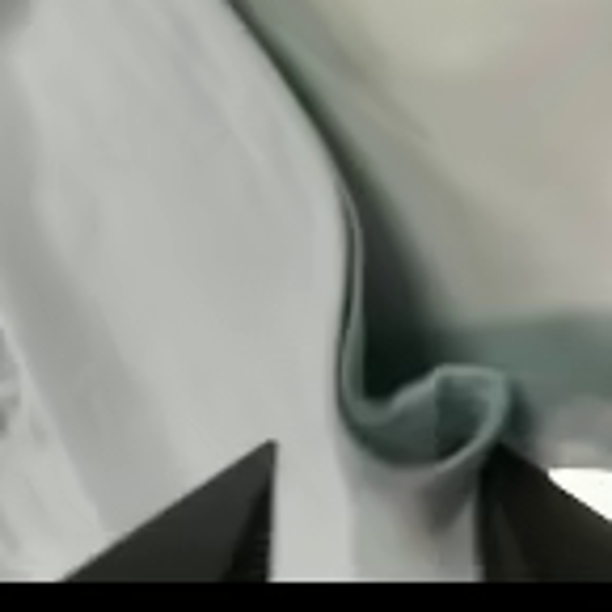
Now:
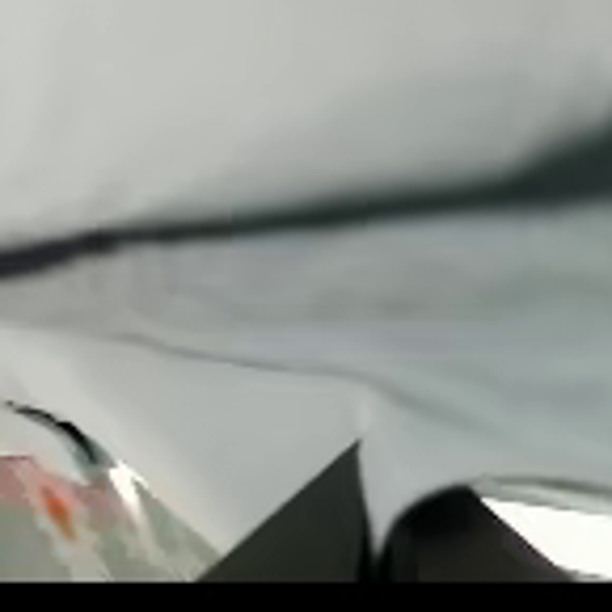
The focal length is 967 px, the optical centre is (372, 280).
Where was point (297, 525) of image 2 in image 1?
on the gripper
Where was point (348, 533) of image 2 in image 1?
on the gripper
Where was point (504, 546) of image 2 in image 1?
on the gripper
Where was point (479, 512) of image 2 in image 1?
on the gripper
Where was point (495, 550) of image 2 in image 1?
on the gripper
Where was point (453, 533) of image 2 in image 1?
on the gripper
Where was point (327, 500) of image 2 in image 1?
on the gripper
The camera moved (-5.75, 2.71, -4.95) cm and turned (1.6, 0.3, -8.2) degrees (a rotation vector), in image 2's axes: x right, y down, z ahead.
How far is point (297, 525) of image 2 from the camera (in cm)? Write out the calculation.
Match in image 1: it moves with the camera, so can't triangulate
Depth: about 14.9 cm
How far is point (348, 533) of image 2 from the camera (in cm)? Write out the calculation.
Match in image 1: it moves with the camera, so can't triangulate
Depth: about 14.8 cm
